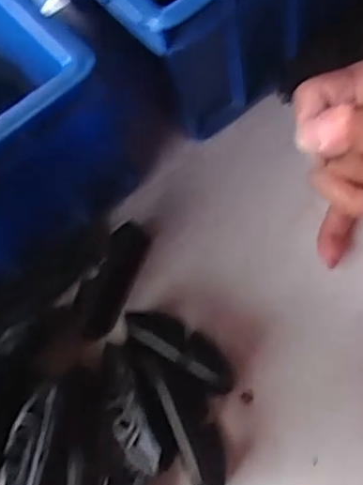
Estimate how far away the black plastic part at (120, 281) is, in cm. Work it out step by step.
Edges: (138, 224), (85, 338)
True size ≈ 7.5 cm
Apparent size = √((138 − 85)² + (338 − 224)²) = 126 px
Focal length ≈ 580 px
Depth = focal length × true size / apparent size = 580 × 7.5 / 126 = 34.5 cm
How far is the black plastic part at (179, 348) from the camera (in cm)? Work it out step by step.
Edges: (126, 313), (234, 384)
True size ≈ 7.1 cm
Apparent size = √((234 − 126)² + (384 − 313)²) = 129 px
Depth = focal length × true size / apparent size = 580 × 7.1 / 129 = 31.9 cm
